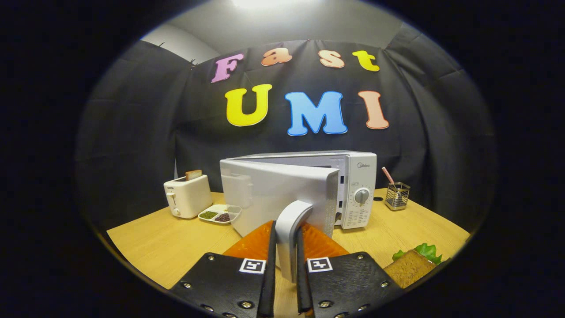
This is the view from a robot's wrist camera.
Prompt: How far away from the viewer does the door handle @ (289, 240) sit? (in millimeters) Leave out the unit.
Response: 108

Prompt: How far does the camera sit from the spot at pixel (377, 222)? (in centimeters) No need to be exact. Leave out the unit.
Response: 35

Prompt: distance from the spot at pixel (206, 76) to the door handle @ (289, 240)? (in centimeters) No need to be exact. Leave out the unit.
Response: 130

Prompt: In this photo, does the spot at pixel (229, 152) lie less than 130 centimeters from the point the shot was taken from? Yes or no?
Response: Yes

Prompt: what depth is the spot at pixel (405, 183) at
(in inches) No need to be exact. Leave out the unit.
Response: 25

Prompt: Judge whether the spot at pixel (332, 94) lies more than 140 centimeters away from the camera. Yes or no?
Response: No

